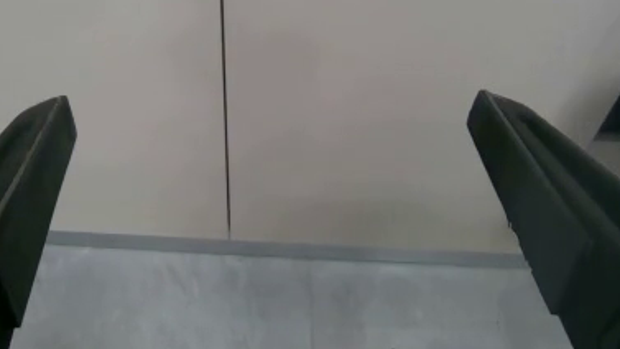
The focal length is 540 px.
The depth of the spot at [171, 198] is 665 millimetres.
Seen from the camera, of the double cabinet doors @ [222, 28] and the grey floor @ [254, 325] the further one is the grey floor.
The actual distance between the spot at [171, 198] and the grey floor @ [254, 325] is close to 228 millimetres.
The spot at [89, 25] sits 476 millimetres from the camera.
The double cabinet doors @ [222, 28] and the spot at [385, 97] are 182 millimetres apart.
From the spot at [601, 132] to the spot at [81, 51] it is 551 millimetres.
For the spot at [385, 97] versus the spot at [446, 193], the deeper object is the spot at [446, 193].
